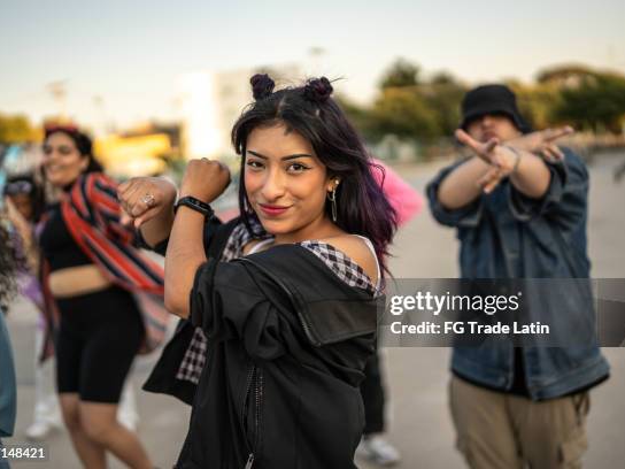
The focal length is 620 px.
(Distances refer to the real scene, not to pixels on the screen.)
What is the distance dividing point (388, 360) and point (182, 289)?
3928 millimetres

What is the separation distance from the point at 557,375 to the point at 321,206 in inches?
50.4

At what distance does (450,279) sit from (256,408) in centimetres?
89

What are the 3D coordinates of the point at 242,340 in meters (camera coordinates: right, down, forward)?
(-0.16, 0.24, 1.41)

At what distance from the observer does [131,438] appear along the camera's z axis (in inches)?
117

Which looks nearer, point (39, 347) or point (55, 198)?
point (55, 198)

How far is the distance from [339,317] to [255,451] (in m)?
0.36

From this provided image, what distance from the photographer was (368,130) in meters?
47.1

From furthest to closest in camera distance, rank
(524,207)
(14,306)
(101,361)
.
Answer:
(14,306) > (101,361) > (524,207)

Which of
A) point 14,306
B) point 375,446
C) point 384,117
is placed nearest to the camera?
point 375,446

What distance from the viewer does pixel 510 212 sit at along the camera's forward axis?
236 centimetres

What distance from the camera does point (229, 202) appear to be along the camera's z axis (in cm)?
259

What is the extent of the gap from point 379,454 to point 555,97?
436cm

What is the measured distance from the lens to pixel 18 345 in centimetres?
608

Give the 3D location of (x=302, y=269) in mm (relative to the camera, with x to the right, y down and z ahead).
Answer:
(-21, 76, 1359)

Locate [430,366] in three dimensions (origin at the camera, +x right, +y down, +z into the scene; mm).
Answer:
(932, 1041, 4928)

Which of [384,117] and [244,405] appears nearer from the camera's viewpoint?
[244,405]

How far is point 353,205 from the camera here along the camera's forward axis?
1.57 meters

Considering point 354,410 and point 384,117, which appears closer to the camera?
point 354,410

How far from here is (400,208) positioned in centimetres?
294

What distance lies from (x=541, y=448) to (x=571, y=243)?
2.57 feet

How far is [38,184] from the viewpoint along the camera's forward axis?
4.02m

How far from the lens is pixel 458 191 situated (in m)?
2.38
